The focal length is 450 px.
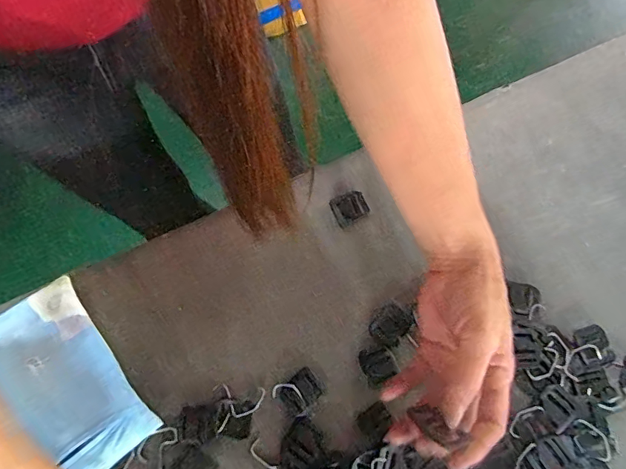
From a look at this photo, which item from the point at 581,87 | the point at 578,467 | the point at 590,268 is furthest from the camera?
the point at 581,87

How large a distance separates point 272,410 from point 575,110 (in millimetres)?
462

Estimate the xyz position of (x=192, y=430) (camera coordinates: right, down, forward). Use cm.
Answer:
(-10.1, 16.5, 37.8)

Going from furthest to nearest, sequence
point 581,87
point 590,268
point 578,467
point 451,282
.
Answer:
1. point 581,87
2. point 590,268
3. point 578,467
4. point 451,282

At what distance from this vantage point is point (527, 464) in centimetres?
35.5

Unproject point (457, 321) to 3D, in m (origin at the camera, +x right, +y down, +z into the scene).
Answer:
(0.092, 0.055, 0.282)

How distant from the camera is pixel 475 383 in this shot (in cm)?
26.7

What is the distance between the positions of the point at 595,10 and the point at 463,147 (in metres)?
1.470

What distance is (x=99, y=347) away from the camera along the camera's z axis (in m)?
0.391

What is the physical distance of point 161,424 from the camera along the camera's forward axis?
1.237 feet

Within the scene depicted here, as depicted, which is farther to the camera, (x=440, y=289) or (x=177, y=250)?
(x=177, y=250)

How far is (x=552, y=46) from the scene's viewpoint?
135.0cm

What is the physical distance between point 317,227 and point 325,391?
156 mm

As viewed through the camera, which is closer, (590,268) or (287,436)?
(287,436)

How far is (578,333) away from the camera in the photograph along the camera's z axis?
0.401 metres

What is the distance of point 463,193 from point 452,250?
0.129 ft

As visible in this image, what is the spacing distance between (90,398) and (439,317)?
0.280 metres

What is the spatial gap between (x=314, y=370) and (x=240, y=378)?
65 mm

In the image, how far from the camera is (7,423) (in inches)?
10.09

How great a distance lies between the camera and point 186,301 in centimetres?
42.7

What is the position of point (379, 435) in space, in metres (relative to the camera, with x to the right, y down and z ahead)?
(0.055, 0.165, 0.364)

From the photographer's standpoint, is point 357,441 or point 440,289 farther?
point 357,441

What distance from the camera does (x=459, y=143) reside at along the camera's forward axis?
0.958ft
